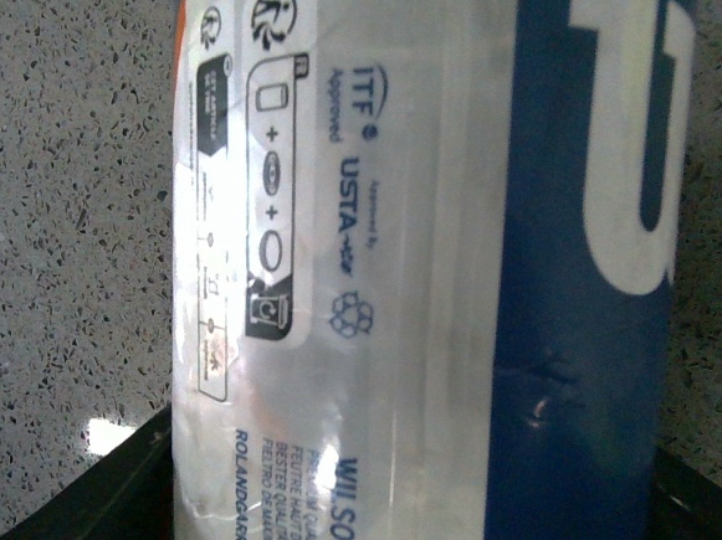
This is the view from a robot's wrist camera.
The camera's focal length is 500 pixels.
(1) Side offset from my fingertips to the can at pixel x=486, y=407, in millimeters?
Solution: Right: 10 millimeters
